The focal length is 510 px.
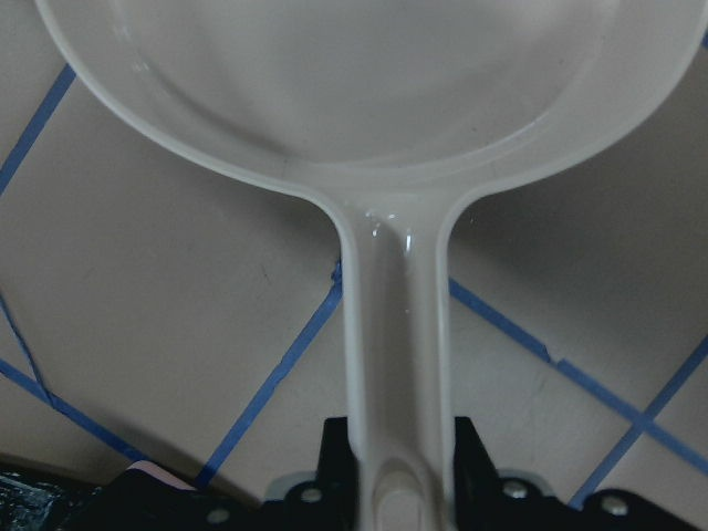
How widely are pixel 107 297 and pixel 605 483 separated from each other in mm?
387

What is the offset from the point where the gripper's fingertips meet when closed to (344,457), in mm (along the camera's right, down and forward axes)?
(-16, -8, -26)

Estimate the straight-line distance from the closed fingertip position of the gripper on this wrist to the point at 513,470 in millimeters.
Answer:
258

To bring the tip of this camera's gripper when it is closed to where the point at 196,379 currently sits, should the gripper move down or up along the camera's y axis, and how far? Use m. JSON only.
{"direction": "down", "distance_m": 0.024}

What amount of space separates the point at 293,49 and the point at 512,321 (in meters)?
0.24

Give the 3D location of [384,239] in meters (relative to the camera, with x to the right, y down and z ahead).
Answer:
(0.008, -0.009, 0.157)

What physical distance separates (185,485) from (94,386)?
0.318ft

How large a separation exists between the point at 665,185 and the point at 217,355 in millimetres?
337

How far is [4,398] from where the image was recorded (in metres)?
0.37

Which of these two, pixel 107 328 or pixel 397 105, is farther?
pixel 107 328

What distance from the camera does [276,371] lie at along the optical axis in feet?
1.21

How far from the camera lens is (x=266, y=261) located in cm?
36.1

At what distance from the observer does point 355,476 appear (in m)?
0.13

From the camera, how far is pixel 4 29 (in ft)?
1.13

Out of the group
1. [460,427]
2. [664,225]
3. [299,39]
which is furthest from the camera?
[664,225]

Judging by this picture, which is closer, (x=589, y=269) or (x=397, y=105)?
(x=397, y=105)

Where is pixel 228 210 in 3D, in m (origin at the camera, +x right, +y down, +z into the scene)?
(-0.089, -0.040, 0.357)

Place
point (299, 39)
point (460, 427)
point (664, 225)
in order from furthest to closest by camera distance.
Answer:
point (664, 225)
point (299, 39)
point (460, 427)

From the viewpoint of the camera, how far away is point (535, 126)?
8.35 inches

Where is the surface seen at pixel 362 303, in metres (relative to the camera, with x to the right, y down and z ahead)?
(0.002, 0.011, 0.152)

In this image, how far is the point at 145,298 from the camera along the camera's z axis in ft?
1.20

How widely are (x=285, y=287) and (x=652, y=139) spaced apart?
0.896 feet

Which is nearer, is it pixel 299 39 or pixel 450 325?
pixel 299 39

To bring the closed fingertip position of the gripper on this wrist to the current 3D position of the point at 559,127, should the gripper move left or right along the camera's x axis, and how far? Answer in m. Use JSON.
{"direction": "right", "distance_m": 0.067}

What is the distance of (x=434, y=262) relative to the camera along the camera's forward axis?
0.501 ft

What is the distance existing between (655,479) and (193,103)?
15.83 inches

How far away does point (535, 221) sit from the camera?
14.10 inches
